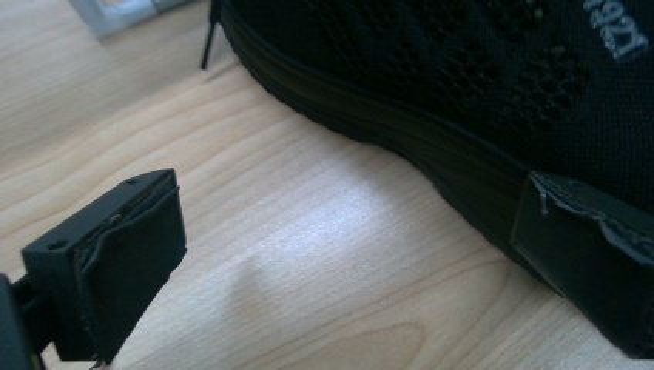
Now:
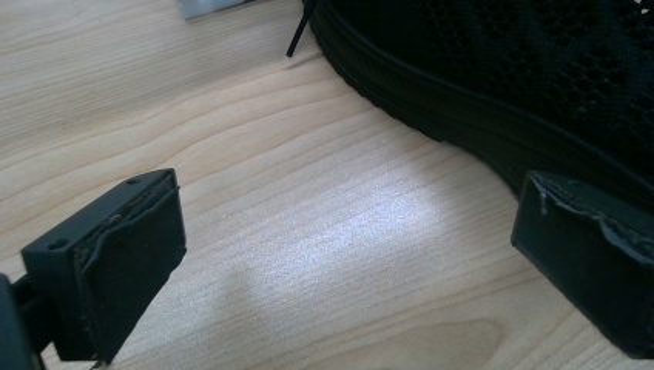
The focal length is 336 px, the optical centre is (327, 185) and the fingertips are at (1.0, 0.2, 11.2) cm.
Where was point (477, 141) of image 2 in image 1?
[392, 139]
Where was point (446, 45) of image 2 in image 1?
[338, 47]
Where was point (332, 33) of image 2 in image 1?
[241, 40]
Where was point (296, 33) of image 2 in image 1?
[206, 44]
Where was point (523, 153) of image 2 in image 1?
[430, 149]
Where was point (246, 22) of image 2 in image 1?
[161, 36]
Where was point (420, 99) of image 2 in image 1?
[331, 102]
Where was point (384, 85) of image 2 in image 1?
[297, 91]
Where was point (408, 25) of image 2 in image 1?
[303, 29]
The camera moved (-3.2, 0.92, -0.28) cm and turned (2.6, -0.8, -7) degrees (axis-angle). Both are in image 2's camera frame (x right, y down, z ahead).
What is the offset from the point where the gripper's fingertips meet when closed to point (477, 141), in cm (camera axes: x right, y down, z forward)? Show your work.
Same point in image 1: (392, 139)
Lens distortion: small
With the camera's turn undone = (392, 139) rotated by (-2.6, 0.8, 7) degrees = (401, 163)
Shift in x = 401 - 477 = -76 px
Pixels from centre = 401 - 327 = 74 px
Depth = (focal length * move right - pixels from centre * move ahead) / shift = (336 * (-3.2) - 74 * (-0.28)) / (-76) = (-1075.2 - (-20.72)) / (-76) = -1054.48 / (-76) = 13.9 cm
Right of the camera = (x - centre x) * depth / focal length = (477 - 327) * 13.9 / 336 = 6.2 cm
Down from the camera = (y - centre y) * depth / focal length = (141 - 185) * 13.9 / 336 = -1.8 cm
From the fingertips = (right, down, depth) - fingertips = (6.2, -1.8, 13.9) - (1.0, 0.2, 11.2) = (5.2, -2.0, 2.7) cm
Is that point where the fingertips would close? no
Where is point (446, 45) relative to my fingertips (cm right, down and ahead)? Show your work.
Same point in image 1: (338, 47)
Lens distortion: small
With the camera's turn undone = (338, 47) rotated by (-2.6, 0.8, 7) degrees = (358, 67)
Shift in x = 358 - 446 = -88 px
Pixels from centre = 358 - 327 = 31 px
Depth = (focal length * move right - pixels from centre * move ahead) / shift = (336 * (-3.2) - 31 * (-0.28)) / (-88) = (-1075.2 - (-8.68)) / (-88) = -1066.52 / (-88) = 12.1 cm
Right of the camera = (x - centre x) * depth / focal length = (446 - 327) * 12.1 / 336 = 4.3 cm
Down from the camera = (y - centre y) * depth / focal length = (45 - 185) * 12.1 / 336 = -5.0 cm
From the fingertips = (right, down, depth) - fingertips = (4.3, -5.0, 12.1) - (1.0, 0.2, 11.2) = (3.3, -5.2, 0.9) cm
Is that point where the fingertips would close? no
